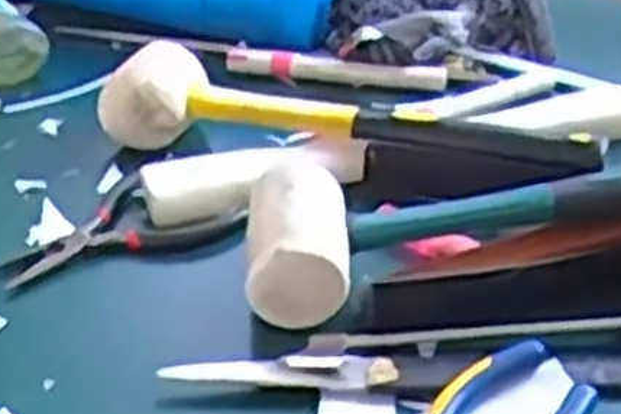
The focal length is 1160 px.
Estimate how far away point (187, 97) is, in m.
0.628
